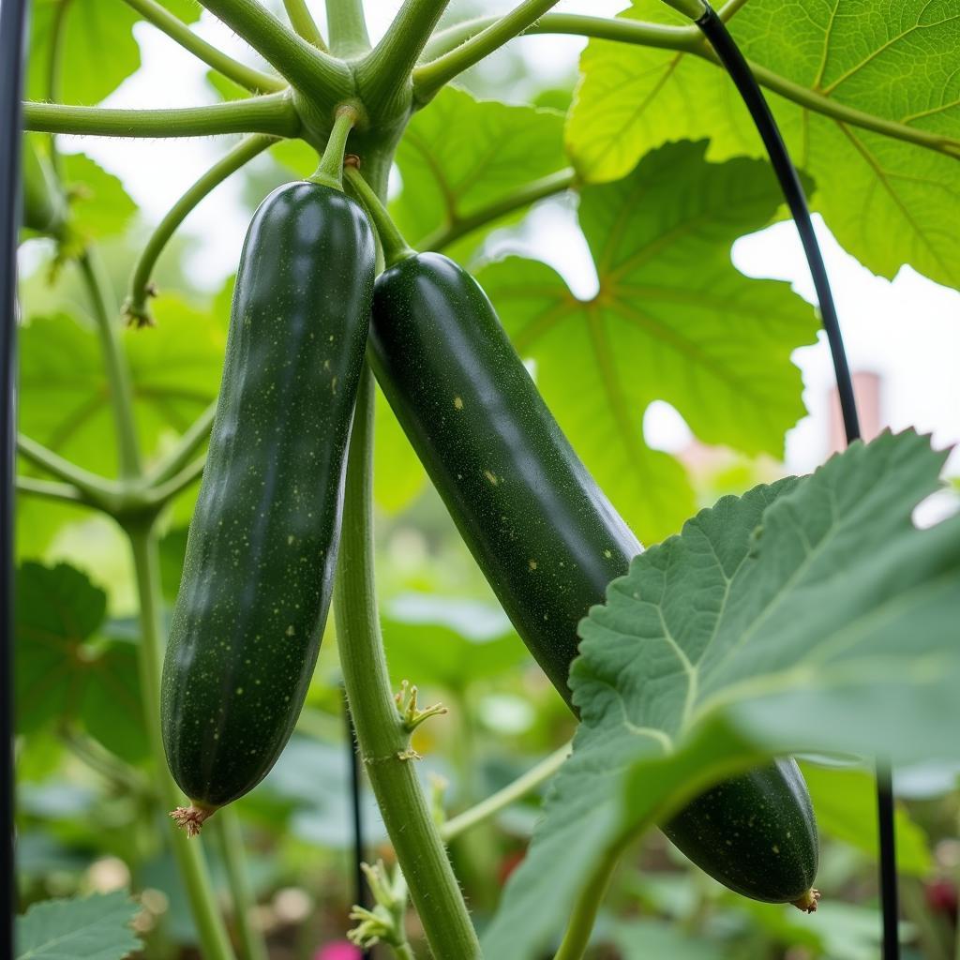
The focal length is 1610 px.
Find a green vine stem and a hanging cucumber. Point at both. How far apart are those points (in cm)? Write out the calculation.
Green vine stem: pixel (169, 118), depth ≈ 47.8 cm
Hanging cucumber: pixel (550, 533), depth ≈ 45.9 cm
Offset in the image plane ≈ 16.6 cm
Depth offset = 47.8 − 45.9 = 1.9 cm
Straight-line distance = √(offset in the image plane² + depth offset²) = √(16.6² + 1.9²) = 16.7 cm
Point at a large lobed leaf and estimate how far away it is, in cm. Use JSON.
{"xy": [663, 328], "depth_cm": 70.3}
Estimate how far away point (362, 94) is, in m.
0.482
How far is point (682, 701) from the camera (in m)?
0.402
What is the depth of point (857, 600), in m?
0.356
